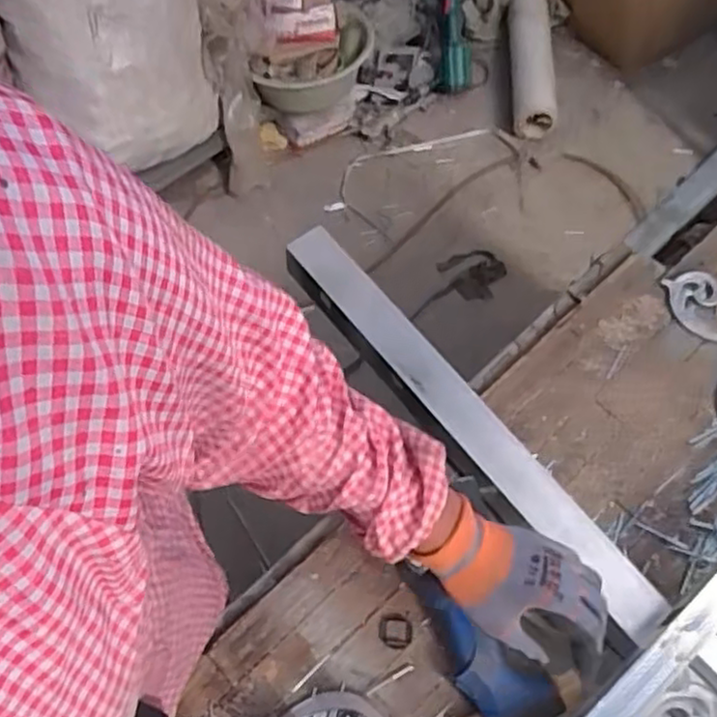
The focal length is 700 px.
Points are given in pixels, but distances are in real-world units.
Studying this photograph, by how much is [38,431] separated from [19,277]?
4.8 centimetres

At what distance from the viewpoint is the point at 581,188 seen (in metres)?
1.87

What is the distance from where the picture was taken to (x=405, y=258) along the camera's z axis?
176.1 cm

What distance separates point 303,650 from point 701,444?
0.48 m

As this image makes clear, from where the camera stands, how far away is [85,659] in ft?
0.93

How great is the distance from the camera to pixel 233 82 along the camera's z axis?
5.466 ft

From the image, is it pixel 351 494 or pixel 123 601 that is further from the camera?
pixel 351 494

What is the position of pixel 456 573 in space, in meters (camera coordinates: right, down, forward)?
(0.071, 0.157, 0.506)

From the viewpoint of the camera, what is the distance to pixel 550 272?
1.75 metres

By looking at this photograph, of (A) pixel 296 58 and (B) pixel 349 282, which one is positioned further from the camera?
(A) pixel 296 58

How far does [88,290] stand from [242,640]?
1.797 feet

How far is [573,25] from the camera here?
2171mm

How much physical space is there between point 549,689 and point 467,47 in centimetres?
183.5

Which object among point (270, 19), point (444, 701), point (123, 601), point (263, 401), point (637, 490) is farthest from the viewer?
point (270, 19)

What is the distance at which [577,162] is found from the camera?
6.194 feet

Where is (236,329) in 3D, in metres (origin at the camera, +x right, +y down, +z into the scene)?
(-0.067, -0.015, 0.382)

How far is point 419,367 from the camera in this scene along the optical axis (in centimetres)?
75.7

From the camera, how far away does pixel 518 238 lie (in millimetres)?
1802

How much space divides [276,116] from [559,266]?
2.583 feet

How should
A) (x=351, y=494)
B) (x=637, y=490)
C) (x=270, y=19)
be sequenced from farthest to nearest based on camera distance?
(x=270, y=19) > (x=637, y=490) > (x=351, y=494)

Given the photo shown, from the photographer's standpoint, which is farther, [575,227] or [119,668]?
[575,227]

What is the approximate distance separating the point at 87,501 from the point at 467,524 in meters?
0.34

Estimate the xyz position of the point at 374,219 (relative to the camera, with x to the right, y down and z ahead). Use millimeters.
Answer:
(36, -341, 1806)
